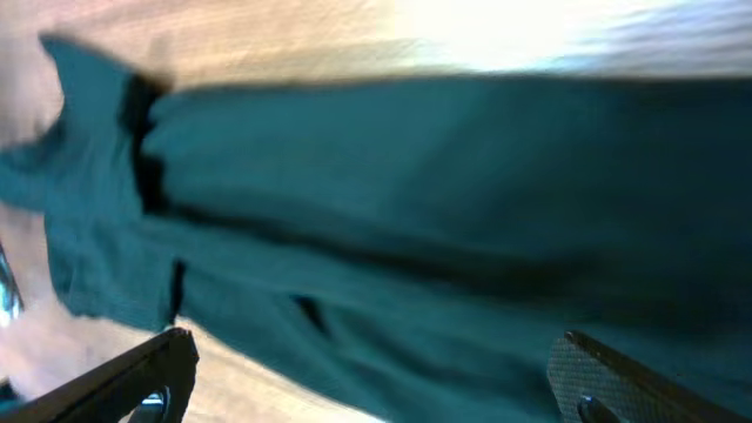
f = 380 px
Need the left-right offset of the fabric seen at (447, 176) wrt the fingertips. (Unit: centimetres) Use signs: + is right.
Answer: 3.3
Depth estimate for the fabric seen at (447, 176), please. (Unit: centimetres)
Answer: 17.5
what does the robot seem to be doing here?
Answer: It looks like it's handling or folding a piece of dark teal cloth.
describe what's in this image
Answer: A blurry close-up of a rumpled dark teal cloth on a light wood-look surface, with dark gripper fingers poking in at the bottom.
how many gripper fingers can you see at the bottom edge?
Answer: Two gripper fingers are visible.
